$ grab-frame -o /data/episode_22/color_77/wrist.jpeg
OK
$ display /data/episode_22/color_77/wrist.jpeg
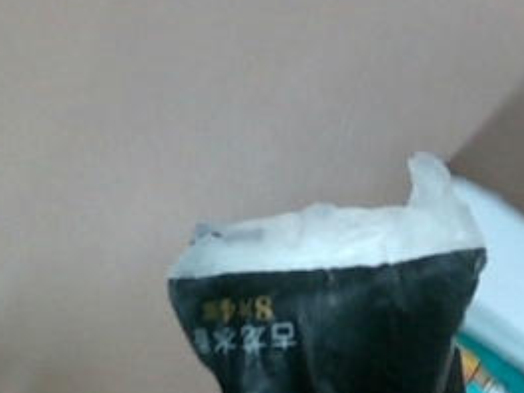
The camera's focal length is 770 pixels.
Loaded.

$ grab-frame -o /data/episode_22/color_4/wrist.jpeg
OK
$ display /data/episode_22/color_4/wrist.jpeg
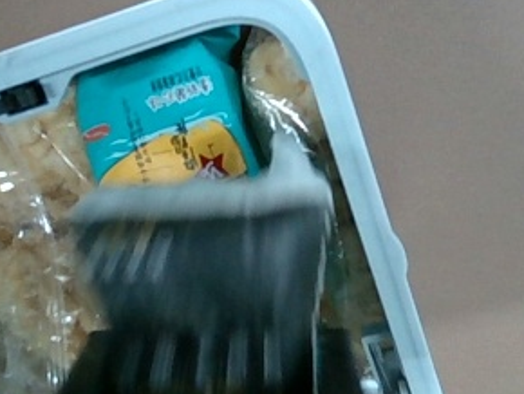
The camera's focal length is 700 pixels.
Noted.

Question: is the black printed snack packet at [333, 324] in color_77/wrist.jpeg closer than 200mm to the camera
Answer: yes

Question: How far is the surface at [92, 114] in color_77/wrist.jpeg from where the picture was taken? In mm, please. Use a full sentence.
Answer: Seen from the camera, the surface at [92, 114] in color_77/wrist.jpeg lies at a depth of 426mm.

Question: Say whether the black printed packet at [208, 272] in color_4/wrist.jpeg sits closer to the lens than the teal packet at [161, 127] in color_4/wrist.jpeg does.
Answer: yes

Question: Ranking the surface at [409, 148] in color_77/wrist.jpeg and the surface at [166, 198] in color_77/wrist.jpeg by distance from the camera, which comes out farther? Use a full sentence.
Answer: When the surface at [409, 148] in color_77/wrist.jpeg and the surface at [166, 198] in color_77/wrist.jpeg are compared by camera distance, the farther is the surface at [166, 198] in color_77/wrist.jpeg.

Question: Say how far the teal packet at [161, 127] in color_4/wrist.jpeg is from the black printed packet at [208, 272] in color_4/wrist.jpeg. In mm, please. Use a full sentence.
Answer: As the crow flies, the teal packet at [161, 127] in color_4/wrist.jpeg to the black printed packet at [208, 272] in color_4/wrist.jpeg is 47mm.

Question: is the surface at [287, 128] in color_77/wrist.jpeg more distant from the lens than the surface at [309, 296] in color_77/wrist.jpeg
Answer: yes

